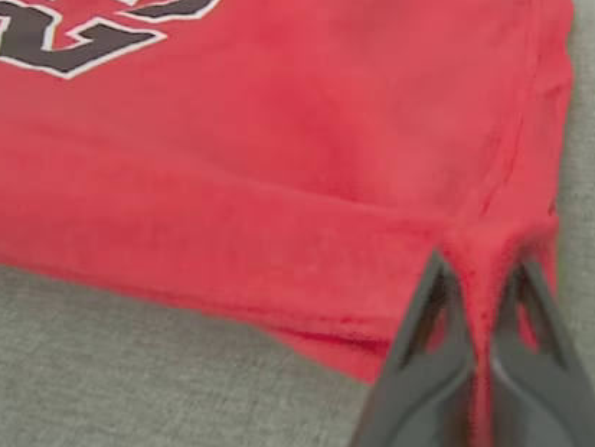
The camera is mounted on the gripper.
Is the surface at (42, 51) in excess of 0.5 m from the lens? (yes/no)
No.
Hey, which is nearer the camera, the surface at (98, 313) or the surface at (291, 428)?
The surface at (291, 428).
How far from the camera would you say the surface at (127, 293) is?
0.176 m.
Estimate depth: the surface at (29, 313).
0.191 m.
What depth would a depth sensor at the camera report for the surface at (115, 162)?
0.185 m.
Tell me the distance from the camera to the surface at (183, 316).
0.180 m.
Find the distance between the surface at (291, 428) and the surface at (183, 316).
0.042 m.
